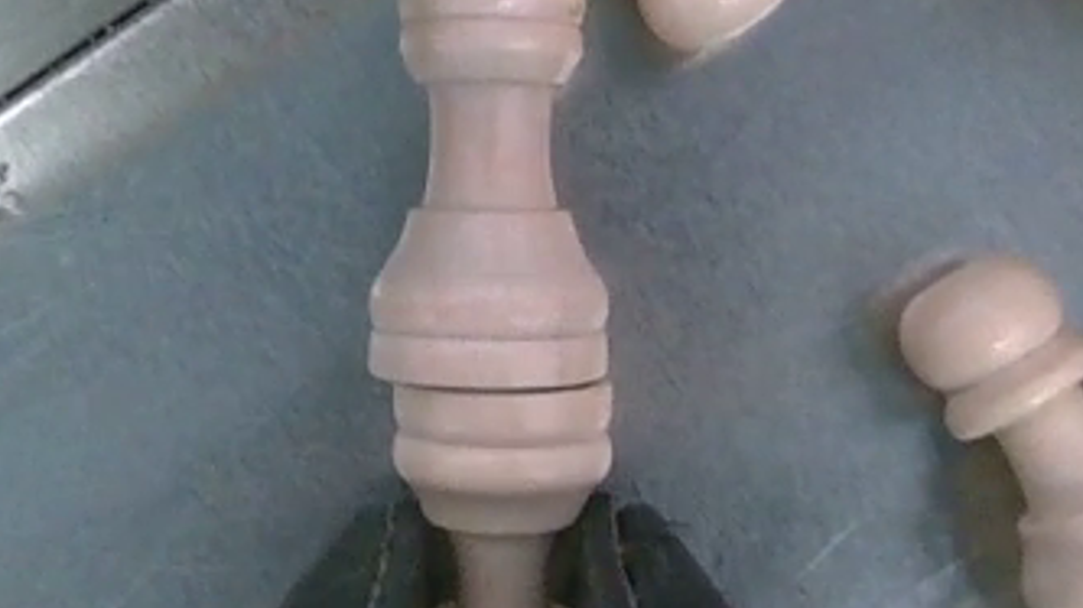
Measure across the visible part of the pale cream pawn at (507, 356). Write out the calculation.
True size ≈ 1.7 cm
Opposite edges: (368, 361), (606, 353)
Apparent size = √((606 − 368)² + (361 − 353)²) = 238 px
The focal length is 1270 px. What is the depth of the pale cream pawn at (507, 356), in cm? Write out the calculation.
Depth = focal length × true size / apparent size = 1270 × 1.7 / 238 = 9.1 cm
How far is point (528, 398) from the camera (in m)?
0.087
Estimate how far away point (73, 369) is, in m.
0.103
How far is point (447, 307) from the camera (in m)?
0.087
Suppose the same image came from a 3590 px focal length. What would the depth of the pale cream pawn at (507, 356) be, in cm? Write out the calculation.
Depth = focal length × true size / apparent size = 3590 × 1.7 / 238 = 25.6 cm
